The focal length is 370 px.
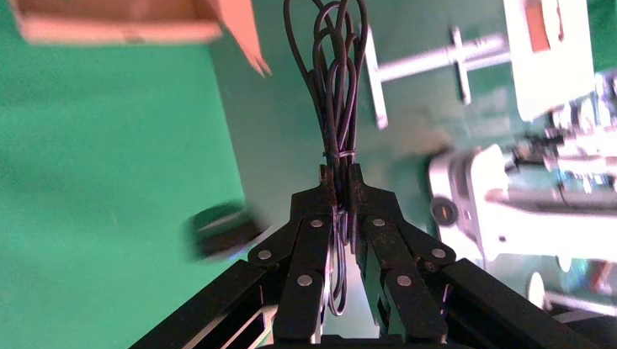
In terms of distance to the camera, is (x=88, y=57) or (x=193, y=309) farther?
(x=88, y=57)

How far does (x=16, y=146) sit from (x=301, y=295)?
370mm

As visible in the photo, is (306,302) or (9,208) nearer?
(306,302)

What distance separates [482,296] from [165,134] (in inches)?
15.96

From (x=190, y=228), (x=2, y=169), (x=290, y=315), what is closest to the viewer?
(x=290, y=315)

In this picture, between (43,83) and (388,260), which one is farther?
(43,83)

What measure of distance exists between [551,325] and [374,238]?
4.7 centimetres

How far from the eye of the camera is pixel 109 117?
38.8 centimetres

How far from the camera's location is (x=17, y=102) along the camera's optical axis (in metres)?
0.339

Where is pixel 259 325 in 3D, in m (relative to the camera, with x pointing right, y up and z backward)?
(-0.013, -0.040, -0.097)

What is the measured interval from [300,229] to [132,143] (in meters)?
0.350

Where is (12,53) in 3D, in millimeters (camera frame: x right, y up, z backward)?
(-270, 111, -336)

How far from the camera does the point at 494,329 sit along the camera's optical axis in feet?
0.272

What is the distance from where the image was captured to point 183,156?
0.442m

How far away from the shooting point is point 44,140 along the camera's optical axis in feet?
1.154

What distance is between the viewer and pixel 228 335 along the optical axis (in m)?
0.088

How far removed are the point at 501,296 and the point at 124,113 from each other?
1.336ft

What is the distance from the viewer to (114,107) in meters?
0.391

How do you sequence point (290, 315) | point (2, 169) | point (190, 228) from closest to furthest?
point (290, 315) < point (2, 169) < point (190, 228)

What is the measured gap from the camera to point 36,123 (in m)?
0.348

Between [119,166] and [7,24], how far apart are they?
15.8cm

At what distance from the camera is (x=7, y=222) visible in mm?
334

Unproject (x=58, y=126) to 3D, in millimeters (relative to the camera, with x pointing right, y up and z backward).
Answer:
(-243, 47, -359)
